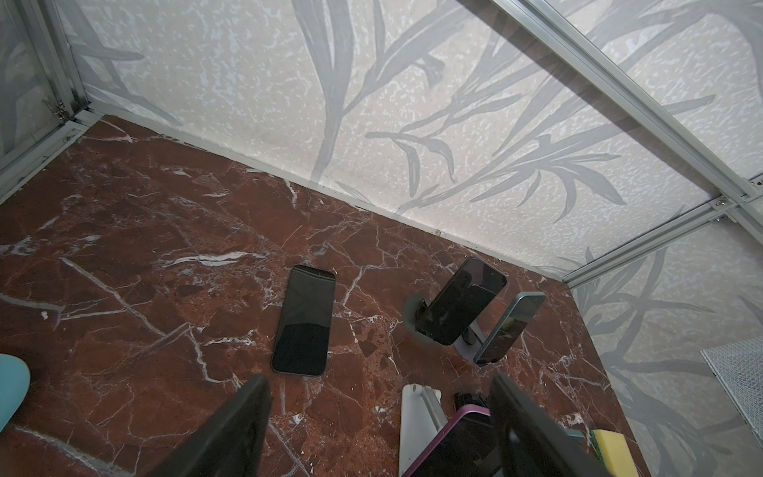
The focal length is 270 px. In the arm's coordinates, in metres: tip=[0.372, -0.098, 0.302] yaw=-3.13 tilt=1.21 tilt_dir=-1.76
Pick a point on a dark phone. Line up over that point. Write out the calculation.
Dark phone: pixel (300, 350)
Going straight down, the gripper lands at: (256, 450)
Error right in the image ≈ 0.028 m
Error up in the image ≈ 0.102 m
Image right, in the arm's axes = (cos(yaw), sin(yaw)) = (cos(-3.13), sin(-3.13)) = (-1.000, -0.012)
Image up, in the arm's axes = (-sin(yaw), cos(yaw)) = (0.012, -1.000)
Move = error right × image right + error up × image up = 0.028 × (-1.000, -0.012) + 0.102 × (0.012, -1.000) = (-0.027, -0.102) m
Goal = tip + move = (0.372, -0.098) + (-0.027, -0.102) = (0.345, -0.200) m
Distance to move = √((-0.027)² + (-0.102)²) = 0.106 m
Lined up to begin with (within 0.02 m)? 0.106 ≥ 0.02, so no
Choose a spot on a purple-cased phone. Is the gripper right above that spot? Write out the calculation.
Purple-cased phone: pixel (473, 411)
Going straight down, the gripper lands at: (256, 450)
Error right in the image ≈ 0.180 m
Error up in the image ≈ 0.024 m
Image right, in the arm's axes = (cos(yaw), sin(yaw)) = (cos(-3.13), sin(-3.13)) = (-1.000, -0.012)
Image up, in the arm's axes = (-sin(yaw), cos(yaw)) = (0.012, -1.000)
Move = error right × image right + error up × image up = 0.180 × (-1.000, -0.012) + 0.024 × (0.012, -1.000) = (-0.180, -0.026) m
Goal = tip + move = (0.372, -0.098) + (-0.180, -0.026) = (0.192, -0.124) m
Distance to move = √((-0.180)² + (-0.026)²) = 0.182 m
Lined up (within 0.02 m)? 0.182 ≥ 0.02, so no
